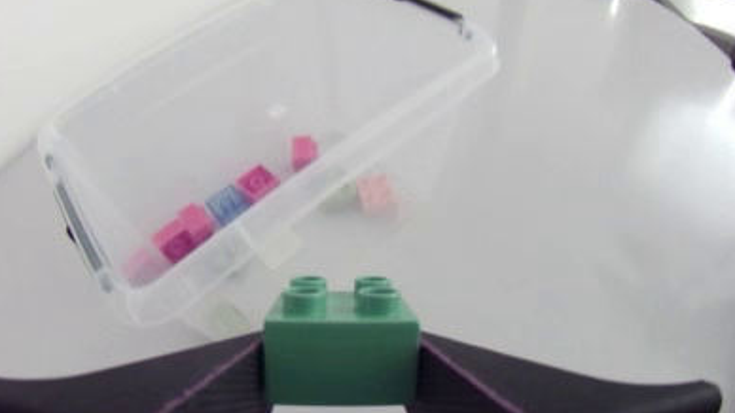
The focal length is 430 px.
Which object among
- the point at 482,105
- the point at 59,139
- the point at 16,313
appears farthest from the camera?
the point at 482,105

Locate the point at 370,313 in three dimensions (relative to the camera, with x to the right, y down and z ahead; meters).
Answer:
(0.001, 0.024, 0.093)

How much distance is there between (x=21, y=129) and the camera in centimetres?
45.8

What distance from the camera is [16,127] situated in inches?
17.68

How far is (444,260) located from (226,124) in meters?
0.23

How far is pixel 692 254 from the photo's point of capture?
368 mm

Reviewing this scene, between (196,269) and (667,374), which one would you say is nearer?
(196,269)

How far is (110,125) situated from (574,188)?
434mm

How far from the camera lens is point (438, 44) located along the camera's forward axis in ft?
0.99

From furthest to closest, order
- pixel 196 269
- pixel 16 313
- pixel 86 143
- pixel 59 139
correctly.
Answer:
pixel 16 313 → pixel 86 143 → pixel 59 139 → pixel 196 269

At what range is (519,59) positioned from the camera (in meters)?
0.55

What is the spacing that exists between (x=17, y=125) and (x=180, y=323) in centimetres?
41.1

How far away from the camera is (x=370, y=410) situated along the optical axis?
297mm

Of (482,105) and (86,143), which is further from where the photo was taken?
(482,105)

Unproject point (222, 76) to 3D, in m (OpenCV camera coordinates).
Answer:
(-0.116, -0.107, 0.324)

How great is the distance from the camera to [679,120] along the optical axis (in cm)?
49.0

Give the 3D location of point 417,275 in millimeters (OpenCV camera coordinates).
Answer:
(43, 59, 362)

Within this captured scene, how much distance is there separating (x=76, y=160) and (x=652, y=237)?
528 mm

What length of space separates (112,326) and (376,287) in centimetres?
33.8

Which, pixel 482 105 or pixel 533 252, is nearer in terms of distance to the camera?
pixel 533 252

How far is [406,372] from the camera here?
0.09m

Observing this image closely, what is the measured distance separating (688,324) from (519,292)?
0.19 metres

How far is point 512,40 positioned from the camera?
0.57 m
